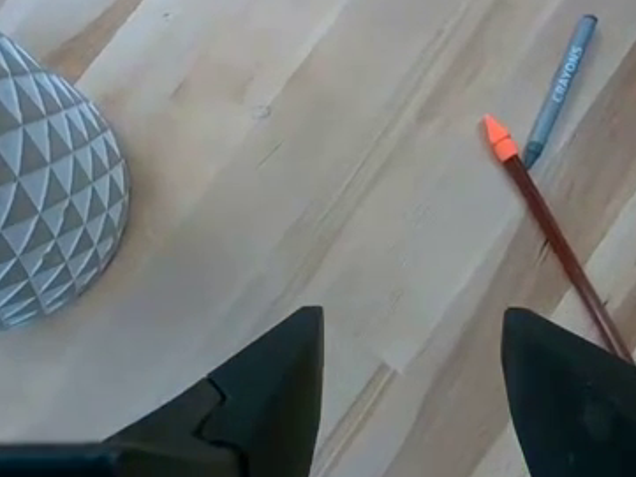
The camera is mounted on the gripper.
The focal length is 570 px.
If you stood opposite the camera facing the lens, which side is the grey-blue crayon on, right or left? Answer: left
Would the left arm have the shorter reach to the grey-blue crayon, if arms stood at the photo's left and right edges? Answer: no
